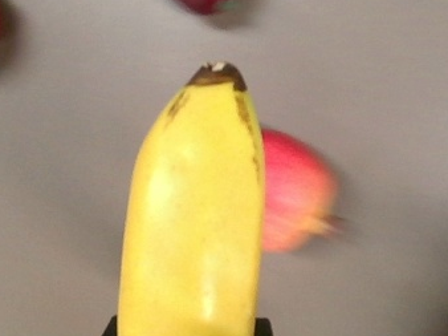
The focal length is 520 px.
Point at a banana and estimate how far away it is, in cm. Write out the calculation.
Location: (195, 215)
Edge pixels: (122, 268), (257, 277)
Size in pixels = sqrt((257 - 122)**2 + (277 - 268)**2) = 135 px
Physical size ~ 3.4 cm
Distance from the camera = focal length * physical size / size in pixels = 520 * 3.4 / 135 = 13.1 cm
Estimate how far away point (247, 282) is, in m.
0.128
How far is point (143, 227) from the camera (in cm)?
12.6
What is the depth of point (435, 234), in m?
0.351
